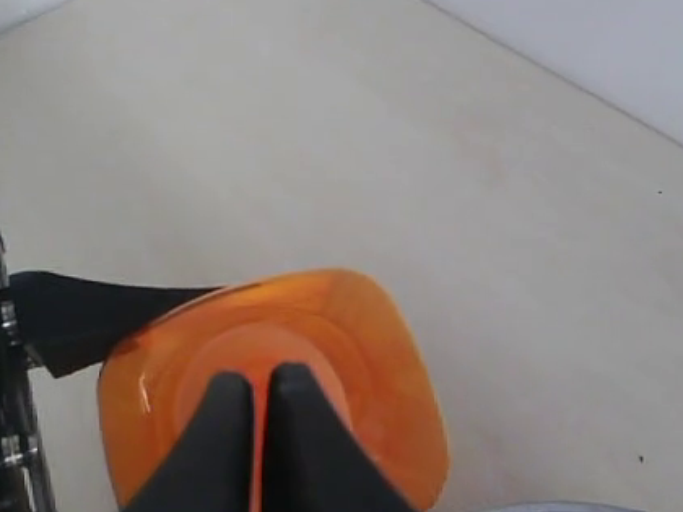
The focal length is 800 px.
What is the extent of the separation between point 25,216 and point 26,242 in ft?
0.084

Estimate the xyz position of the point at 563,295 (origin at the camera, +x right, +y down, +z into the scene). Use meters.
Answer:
(0.122, 0.021, 0.462)

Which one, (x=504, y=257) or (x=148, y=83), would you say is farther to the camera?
(x=148, y=83)

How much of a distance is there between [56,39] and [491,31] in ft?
1.220

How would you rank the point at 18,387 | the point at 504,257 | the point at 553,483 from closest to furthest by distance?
the point at 18,387, the point at 553,483, the point at 504,257

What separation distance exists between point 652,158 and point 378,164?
17.0 centimetres

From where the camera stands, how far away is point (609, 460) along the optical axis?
1.312 ft

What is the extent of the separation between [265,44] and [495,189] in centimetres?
24.1

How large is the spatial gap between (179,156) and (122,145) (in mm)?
49

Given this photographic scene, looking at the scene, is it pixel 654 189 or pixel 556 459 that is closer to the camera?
pixel 556 459

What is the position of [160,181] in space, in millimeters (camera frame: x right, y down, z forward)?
(-127, -52, 550)

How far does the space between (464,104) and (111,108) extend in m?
0.269

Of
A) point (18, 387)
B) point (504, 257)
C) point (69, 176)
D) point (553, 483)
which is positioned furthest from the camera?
point (69, 176)

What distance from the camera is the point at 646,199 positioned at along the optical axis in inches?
19.70

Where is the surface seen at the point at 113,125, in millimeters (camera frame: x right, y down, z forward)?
(-174, -99, 595)

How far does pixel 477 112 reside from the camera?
1.847ft

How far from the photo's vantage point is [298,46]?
63.7cm

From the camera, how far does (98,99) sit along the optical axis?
0.618m

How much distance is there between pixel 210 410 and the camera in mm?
101

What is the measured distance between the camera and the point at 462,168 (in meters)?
0.531

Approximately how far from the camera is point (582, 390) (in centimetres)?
42.4

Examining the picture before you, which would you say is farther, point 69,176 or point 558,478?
point 69,176

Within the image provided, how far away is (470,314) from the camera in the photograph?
45.8 centimetres
